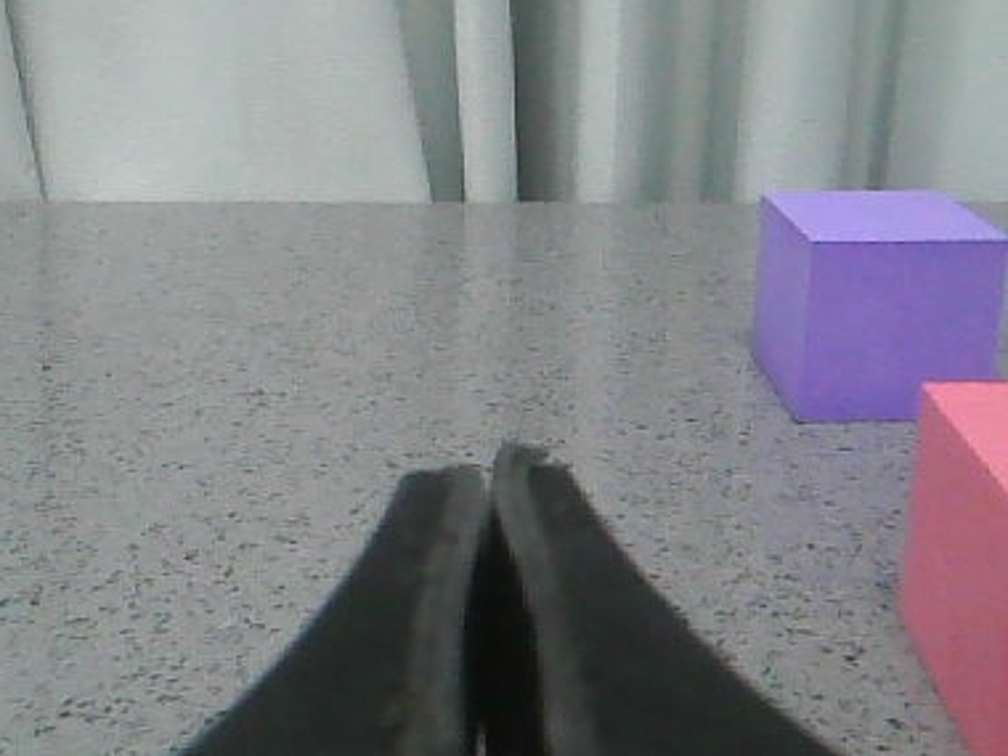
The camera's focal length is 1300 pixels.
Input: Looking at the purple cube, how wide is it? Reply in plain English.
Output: The purple cube: about 8.1 cm.
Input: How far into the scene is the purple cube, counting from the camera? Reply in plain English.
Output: I'd say 39.7 cm.
